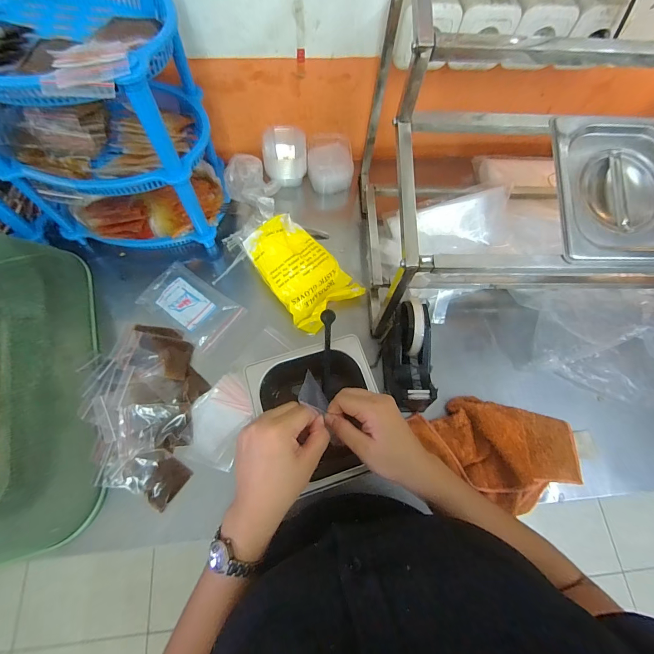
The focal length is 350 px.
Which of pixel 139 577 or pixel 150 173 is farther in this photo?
pixel 139 577

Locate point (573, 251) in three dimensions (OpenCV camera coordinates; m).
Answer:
(0.271, -0.083, 0.386)

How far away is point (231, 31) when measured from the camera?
491 millimetres

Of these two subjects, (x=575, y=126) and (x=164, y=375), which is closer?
(x=575, y=126)

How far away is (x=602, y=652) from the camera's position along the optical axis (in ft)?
1.033

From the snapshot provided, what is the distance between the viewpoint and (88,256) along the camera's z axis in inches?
25.14

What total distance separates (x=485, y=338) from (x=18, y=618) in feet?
5.253

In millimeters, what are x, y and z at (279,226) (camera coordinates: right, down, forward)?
(-77, -163, 572)

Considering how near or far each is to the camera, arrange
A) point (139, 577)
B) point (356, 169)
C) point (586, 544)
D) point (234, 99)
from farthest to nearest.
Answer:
point (586, 544), point (139, 577), point (356, 169), point (234, 99)

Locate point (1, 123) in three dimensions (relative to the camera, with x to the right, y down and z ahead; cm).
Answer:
(-45.0, -28.1, 48.4)

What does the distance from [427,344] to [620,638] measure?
0.343 metres

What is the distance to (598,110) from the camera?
27.19 inches

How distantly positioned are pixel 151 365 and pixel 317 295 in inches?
11.10

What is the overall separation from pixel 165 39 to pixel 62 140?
222mm

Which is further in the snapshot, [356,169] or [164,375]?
[356,169]

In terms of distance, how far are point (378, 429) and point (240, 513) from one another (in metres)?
0.144

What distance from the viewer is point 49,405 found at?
1.754 ft

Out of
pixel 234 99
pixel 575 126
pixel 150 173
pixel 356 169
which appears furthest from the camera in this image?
pixel 356 169

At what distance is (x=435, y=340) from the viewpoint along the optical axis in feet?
1.991

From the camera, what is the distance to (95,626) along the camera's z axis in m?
1.093

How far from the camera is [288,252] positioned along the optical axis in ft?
1.891

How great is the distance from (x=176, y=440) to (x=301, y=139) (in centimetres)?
55.2

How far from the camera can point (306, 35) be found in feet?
1.675
